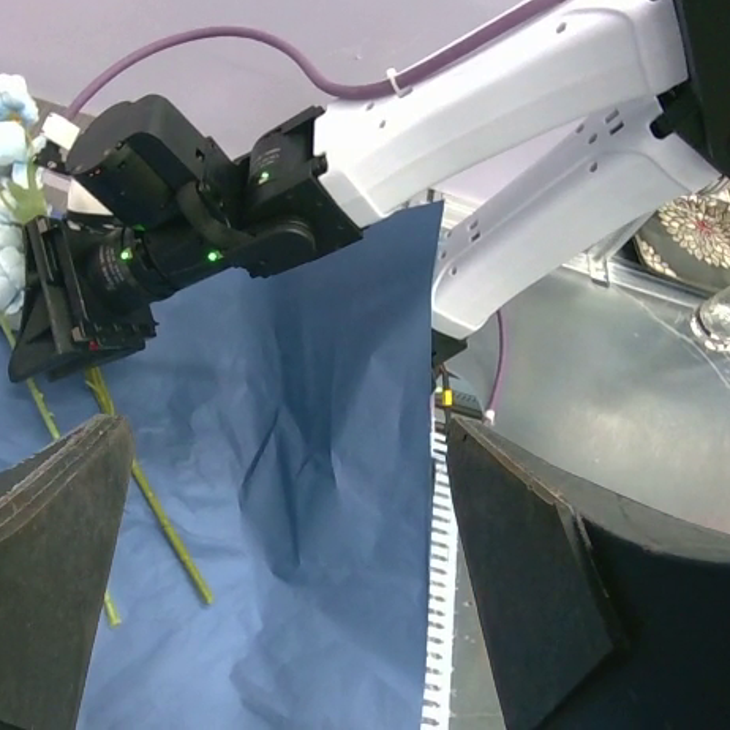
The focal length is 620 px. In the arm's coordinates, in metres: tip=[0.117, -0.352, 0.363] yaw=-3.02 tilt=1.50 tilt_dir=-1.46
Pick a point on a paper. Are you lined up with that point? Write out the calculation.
Paper: at (274, 405)
Where the gripper would land if it went straight down: (186, 665)
Gap right in the picture ≈ 0.051 m
Gap up in the picture ≈ 0.195 m
Picture right, in the arm's axes = (cos(yaw), sin(yaw)) = (cos(-3.02), sin(-3.02)) = (-0.993, -0.121)
Picture up, in the arm's axes = (-sin(yaw), cos(yaw)) = (0.121, -0.993)
Move = gap right × picture right + gap up × picture up = 0.051 × (-0.993, -0.121) + 0.195 × (0.121, -0.993) = (-0.027, -0.200) m
Goal = tip + move = (0.117, -0.352) + (-0.027, -0.200) = (0.090, -0.552) m
Length of the move = √((-0.027)² + (-0.200)²) = 0.202 m
Lined up (within 0.02 m)? 0.202 ≥ 0.02, so no
